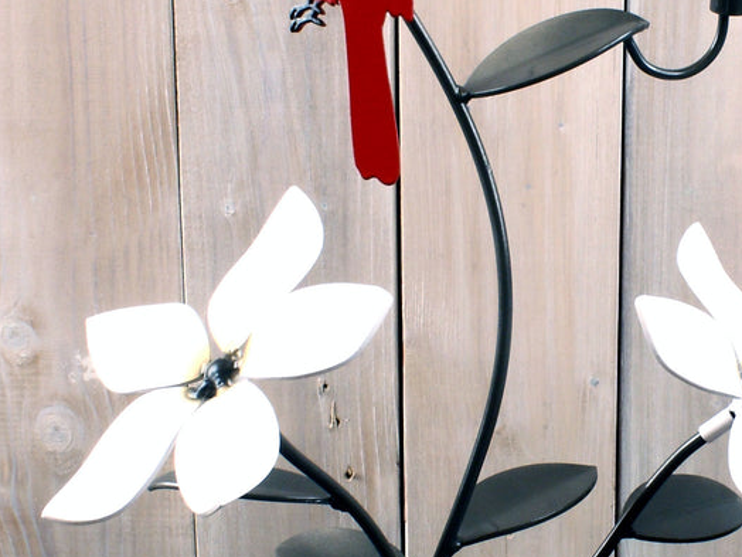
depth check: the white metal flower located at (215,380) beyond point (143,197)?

No

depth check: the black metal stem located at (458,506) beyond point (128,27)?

No

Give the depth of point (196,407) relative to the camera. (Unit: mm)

1123 millimetres

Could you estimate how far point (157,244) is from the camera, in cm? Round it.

151 centimetres

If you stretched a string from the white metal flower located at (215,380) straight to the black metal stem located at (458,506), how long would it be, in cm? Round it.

19 centimetres

